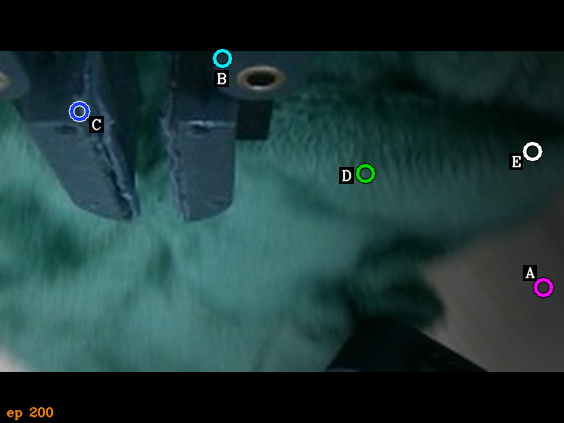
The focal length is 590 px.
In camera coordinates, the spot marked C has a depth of 7.1 cm.
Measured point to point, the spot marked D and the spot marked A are 18.6 cm apart.
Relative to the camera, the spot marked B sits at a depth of 6.4 cm.
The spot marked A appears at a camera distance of 26.7 cm.
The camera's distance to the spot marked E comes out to 11.3 cm.
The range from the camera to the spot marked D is 11.3 cm.
